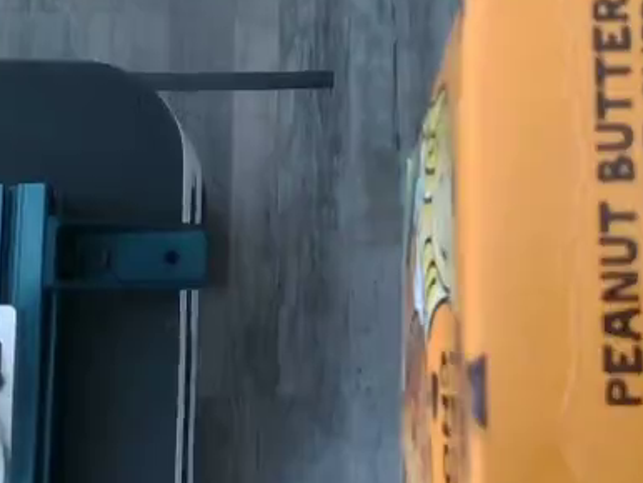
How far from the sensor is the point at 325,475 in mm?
979

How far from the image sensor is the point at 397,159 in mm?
1012

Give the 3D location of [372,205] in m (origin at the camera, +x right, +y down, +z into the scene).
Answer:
(0.051, -0.036, 1.009)

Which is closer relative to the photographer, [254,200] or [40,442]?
[40,442]

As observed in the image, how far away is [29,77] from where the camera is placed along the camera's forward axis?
70.1 centimetres

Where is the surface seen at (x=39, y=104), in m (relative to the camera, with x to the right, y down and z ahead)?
(-0.193, -0.094, 0.697)

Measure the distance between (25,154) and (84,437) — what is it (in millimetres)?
193

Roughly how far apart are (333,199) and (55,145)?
37.4 centimetres

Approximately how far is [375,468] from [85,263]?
43.9cm

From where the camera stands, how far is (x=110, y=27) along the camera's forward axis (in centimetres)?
104.5

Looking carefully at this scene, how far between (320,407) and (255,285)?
0.444 ft

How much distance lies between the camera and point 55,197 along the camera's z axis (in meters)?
0.69

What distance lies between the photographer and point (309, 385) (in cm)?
99.1

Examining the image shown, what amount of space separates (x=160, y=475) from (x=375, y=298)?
379 millimetres

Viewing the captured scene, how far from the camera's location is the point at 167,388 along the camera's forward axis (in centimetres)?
67.2

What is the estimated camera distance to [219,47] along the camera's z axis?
1.04 metres

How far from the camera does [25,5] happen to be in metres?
1.05

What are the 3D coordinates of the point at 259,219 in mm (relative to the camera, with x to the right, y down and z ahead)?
(-63, -23, 1013)

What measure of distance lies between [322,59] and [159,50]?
169mm

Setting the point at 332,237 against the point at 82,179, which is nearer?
the point at 82,179
